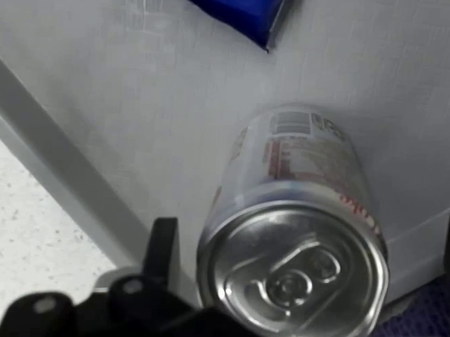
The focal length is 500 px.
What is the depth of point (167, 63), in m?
0.23
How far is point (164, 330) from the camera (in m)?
0.10
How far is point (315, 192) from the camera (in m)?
0.15
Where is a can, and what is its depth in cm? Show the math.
Location: (292, 250)
Edges: (202, 235), (374, 219)
Size in the image = √((374 - 202)² + (235 - 219)²) = 173 px
True size ≈ 5.2 cm
Depth = focal length · true size / size in the image = 500 · 5.2 / 173 = 15.0 cm
